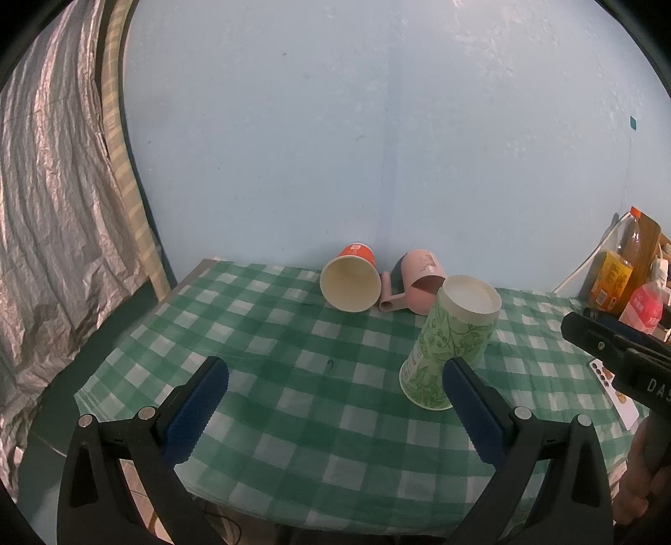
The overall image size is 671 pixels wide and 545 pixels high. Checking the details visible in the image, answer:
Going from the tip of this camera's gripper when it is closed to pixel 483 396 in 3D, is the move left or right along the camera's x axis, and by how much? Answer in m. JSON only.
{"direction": "right", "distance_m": 0.052}

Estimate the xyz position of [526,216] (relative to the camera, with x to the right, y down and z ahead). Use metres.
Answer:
(0.356, -0.124, 0.368)

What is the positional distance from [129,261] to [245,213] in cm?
30.9

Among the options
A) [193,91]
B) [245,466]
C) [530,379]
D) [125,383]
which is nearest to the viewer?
[245,466]

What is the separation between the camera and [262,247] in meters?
0.494

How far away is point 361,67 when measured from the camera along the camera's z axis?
0.290 meters

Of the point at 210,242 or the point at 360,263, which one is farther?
the point at 210,242

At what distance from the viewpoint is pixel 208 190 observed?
440 mm

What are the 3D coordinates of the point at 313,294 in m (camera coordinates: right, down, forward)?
(-0.034, 0.020, 0.426)

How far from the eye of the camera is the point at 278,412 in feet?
0.809

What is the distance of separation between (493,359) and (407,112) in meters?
0.390

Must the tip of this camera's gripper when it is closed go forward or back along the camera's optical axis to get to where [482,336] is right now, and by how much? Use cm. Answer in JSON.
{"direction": "forward", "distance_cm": 6.5}

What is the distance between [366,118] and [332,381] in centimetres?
37.7

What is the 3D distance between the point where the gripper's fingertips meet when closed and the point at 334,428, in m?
0.155

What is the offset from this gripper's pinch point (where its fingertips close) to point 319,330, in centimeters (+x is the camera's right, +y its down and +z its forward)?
(-2.0, 3.2, 22.7)

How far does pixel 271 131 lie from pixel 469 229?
38.2 cm

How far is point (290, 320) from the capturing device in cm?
37.0

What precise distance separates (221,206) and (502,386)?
559 mm

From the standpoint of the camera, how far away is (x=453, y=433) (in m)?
0.223

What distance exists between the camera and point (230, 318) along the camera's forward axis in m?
0.367

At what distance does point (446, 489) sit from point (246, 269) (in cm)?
47.4

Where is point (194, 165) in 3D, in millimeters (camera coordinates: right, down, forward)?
(-272, -230, 414)

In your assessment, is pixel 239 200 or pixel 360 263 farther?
pixel 239 200

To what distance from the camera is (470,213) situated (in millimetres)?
392

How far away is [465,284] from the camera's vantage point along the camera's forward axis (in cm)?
22.0

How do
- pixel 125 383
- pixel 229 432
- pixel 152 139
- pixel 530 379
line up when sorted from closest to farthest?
pixel 229 432
pixel 125 383
pixel 530 379
pixel 152 139

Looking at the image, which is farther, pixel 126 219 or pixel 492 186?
pixel 126 219
